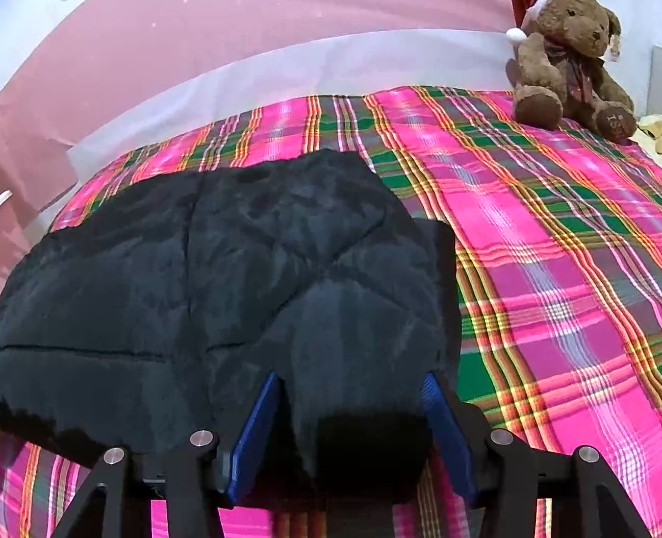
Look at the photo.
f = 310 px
- the spot at <133, 437> depth value (mm): 109
- excess range of the spot at <528, 102> relative to the spot at <430, 182> (mm): 109
- the spot at <141, 94> observed depth (mm): 677
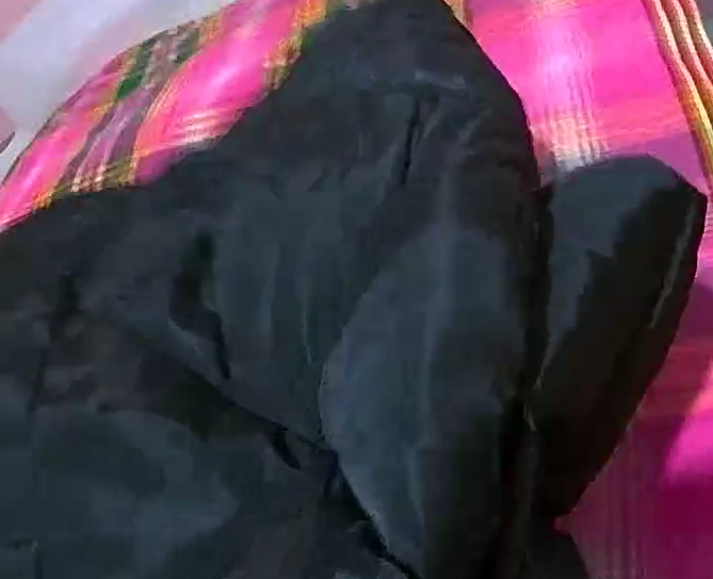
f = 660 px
- the spot at <426, 541> depth value (mm): 92
- excess range of the spot at <655, 487> relative to the spot at <505, 247> (mm): 48
- the spot at <683, 378> observed depth (mm): 187
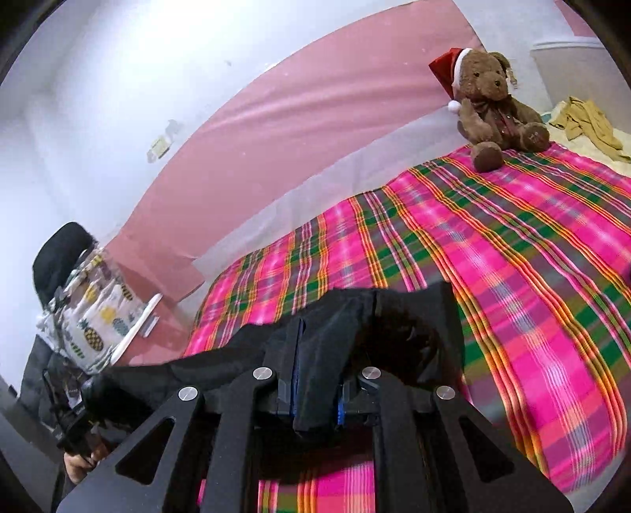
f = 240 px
- the spot at <500, 190> depth value (mm): 472
- the spot at <224, 78> observed depth (mm): 689
